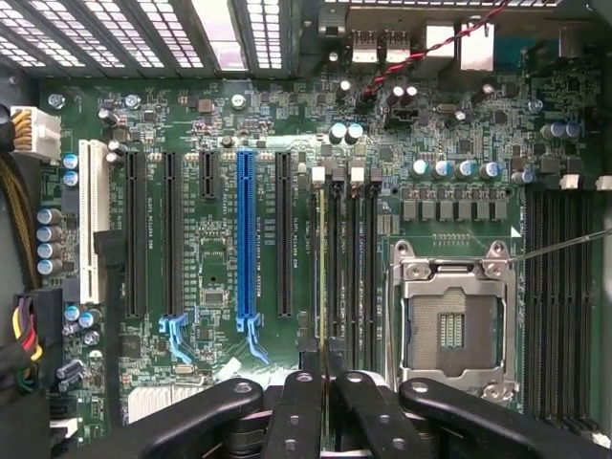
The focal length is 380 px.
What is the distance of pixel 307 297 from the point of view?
0.213 m

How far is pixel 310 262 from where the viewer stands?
0.697 ft

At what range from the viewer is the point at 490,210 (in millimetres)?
213

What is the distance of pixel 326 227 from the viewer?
0.689 ft

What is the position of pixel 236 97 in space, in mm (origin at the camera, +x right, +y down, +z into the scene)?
(-38, -76, 209)

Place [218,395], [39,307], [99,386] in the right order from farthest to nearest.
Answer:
[99,386] → [39,307] → [218,395]

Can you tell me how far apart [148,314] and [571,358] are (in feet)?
0.805

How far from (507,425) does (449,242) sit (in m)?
0.143

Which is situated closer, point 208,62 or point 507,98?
point 208,62

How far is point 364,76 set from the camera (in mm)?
211

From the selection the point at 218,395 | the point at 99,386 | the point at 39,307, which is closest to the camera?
the point at 218,395

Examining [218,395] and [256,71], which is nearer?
[218,395]

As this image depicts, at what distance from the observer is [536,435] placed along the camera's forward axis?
0.079 m

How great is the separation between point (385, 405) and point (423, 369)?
13.3 centimetres

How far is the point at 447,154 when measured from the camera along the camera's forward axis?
215 millimetres

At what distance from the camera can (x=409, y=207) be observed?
209mm

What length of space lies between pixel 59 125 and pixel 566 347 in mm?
313

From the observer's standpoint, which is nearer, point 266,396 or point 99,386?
point 266,396

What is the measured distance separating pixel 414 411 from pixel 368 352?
117mm

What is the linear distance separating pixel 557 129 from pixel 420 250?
10.2 cm

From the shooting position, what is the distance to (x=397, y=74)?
21.1cm

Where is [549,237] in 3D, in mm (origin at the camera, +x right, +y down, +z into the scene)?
(140, 2, 214)

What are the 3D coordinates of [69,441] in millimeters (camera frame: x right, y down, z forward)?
(-131, 115, 207)
